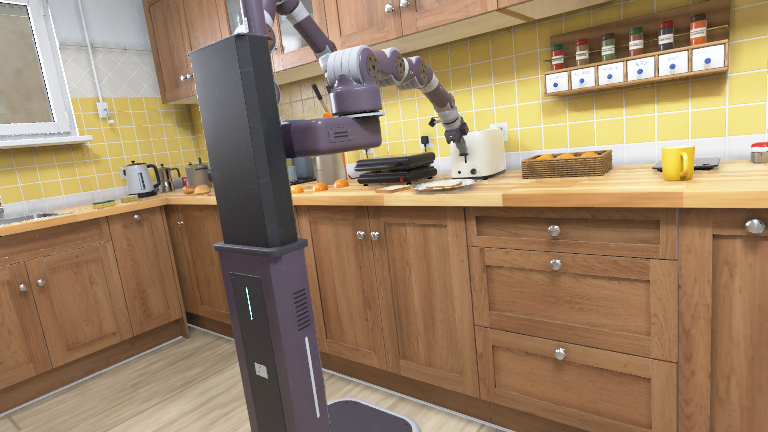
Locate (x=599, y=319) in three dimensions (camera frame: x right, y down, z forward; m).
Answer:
(0.630, 0.303, 1.310)

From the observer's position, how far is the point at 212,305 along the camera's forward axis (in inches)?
106.63

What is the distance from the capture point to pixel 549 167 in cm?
157.7

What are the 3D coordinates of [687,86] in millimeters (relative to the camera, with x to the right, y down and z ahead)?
(1035, -442, 1528)

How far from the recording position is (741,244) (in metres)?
1.068

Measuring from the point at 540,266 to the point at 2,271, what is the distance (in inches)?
95.12

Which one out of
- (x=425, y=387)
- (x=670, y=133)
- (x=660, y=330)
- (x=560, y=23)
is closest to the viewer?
(x=660, y=330)

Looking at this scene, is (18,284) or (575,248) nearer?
(575,248)

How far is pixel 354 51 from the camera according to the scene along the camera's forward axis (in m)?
1.015

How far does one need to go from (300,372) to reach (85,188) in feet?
8.513

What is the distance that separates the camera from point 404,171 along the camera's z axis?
1.881 meters

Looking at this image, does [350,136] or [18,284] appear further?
[18,284]

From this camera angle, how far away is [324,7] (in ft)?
6.516

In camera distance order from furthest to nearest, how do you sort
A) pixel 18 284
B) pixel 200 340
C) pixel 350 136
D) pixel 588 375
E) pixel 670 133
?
pixel 200 340 > pixel 18 284 > pixel 670 133 > pixel 588 375 > pixel 350 136

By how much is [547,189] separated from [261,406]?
1000 millimetres

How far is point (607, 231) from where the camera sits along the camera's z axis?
4.088 feet

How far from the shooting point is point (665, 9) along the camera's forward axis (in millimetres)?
1521

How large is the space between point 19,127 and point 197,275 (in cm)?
128.8

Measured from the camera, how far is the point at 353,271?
1.899 m

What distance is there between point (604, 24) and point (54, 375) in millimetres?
3050

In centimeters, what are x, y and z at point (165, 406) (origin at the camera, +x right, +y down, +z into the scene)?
(-102.4, 89.3, 210.1)

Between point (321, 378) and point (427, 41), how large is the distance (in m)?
1.465

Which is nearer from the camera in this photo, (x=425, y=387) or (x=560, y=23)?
(x=560, y=23)
